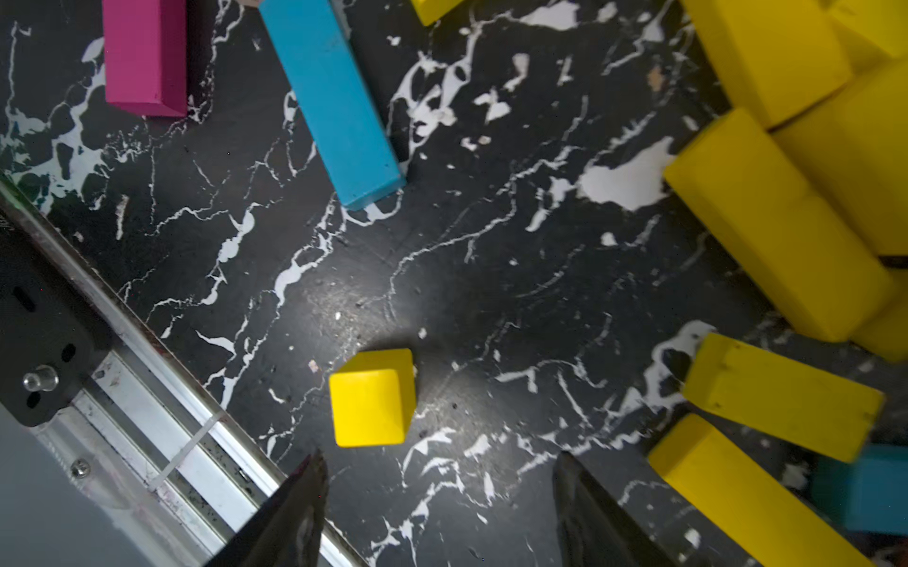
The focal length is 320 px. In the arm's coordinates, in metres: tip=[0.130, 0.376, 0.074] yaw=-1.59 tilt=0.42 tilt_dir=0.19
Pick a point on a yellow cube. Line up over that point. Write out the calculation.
Yellow cube: pixel (373, 386)
Going straight down, the gripper lands at: (454, 390)
Offset right in the image: about -0.031 m
Offset up in the image: about 0.011 m
Image right, in the arm's axes = (cos(yaw), sin(yaw)) = (cos(-1.59), sin(-1.59)) = (-0.019, -1.000)
Image up, in the arm's axes = (-sin(yaw), cos(yaw)) = (1.000, -0.019)
Move = offset right * image right + offset up * image up = -0.031 * (-0.019, -1.000) + 0.011 * (1.000, -0.019) = (0.012, 0.031) m
Goal = tip + move = (0.130, 0.376) + (0.012, 0.031) = (0.142, 0.407) m
Distance to move = sqrt(0.012^2 + 0.031^2) = 0.033 m
Lined up before moving (within 0.02 m)? 0.033 >= 0.02, so no
